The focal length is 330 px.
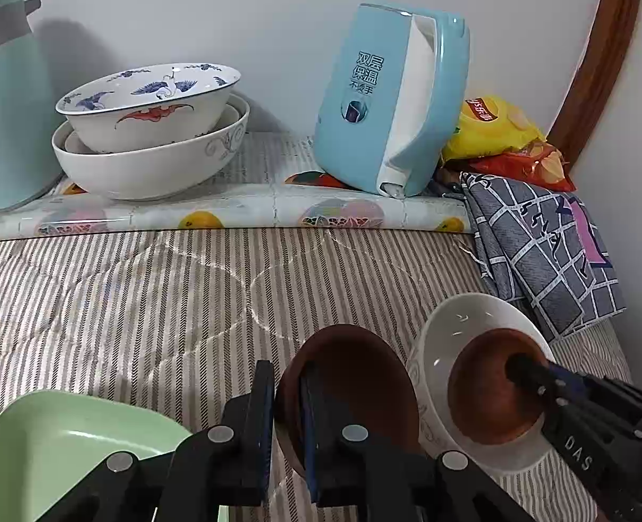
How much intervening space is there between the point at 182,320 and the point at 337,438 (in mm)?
174

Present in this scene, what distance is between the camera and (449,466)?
6.1cm

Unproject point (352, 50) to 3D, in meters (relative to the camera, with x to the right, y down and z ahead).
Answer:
(0.036, -0.208, 0.272)

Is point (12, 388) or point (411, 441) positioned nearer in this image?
point (411, 441)

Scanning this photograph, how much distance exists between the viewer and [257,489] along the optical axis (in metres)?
0.06

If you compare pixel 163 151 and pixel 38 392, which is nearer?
pixel 38 392

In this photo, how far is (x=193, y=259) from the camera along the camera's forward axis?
9.83 inches

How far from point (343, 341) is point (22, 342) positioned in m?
0.24

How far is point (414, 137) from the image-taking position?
0.25 m

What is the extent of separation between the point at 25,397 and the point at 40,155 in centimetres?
26.9

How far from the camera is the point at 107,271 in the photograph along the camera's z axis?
8.69 inches

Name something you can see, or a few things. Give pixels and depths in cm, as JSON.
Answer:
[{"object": "green plate", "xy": [62, 455], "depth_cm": 11.4}, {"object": "brown wooden bowl", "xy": [353, 386], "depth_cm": 12.6}, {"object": "fruit-print mat", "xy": [205, 216], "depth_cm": 25.7}, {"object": "blue electric kettle", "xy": [390, 99], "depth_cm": 27.1}]

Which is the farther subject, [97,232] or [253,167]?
[253,167]

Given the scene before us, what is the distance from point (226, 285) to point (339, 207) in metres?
0.12

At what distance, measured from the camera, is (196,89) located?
31.1cm

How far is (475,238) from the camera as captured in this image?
35.1 centimetres

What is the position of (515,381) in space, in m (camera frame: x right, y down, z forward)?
(0.126, 0.072, 0.170)

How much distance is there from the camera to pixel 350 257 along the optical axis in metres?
0.29
